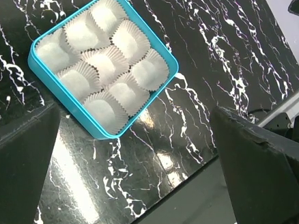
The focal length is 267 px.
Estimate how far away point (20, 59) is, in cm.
40.7
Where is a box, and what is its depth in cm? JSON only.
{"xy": [65, 99], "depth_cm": 39.0}
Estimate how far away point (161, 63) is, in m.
0.489
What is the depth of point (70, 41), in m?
0.420
